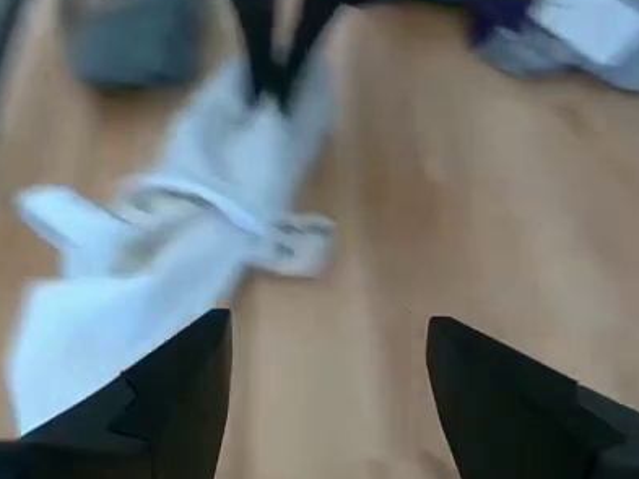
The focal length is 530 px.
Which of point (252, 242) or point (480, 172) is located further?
point (480, 172)

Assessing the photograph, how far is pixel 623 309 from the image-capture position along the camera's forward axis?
237 millimetres

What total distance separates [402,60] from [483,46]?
46mm

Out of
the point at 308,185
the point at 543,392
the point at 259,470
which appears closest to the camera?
the point at 543,392

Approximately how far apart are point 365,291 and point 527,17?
0.186 meters

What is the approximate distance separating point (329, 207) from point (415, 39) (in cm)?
13.2

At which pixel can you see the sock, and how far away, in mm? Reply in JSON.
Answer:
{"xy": [168, 228], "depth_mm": 214}

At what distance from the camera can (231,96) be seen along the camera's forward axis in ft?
0.801

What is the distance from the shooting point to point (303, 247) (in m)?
0.242

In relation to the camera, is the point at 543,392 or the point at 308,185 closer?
the point at 543,392

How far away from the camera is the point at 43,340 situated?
189 mm

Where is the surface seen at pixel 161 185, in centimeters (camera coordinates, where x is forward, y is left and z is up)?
(21.4, 6.6, 2.2)

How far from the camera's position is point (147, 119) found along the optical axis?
0.277m

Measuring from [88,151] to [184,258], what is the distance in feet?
0.319

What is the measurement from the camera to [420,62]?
308 mm

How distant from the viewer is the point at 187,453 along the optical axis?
0.070m

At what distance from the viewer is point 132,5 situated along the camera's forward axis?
0.261 meters

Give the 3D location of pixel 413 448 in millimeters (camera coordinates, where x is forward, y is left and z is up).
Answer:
(202, -36, -80)
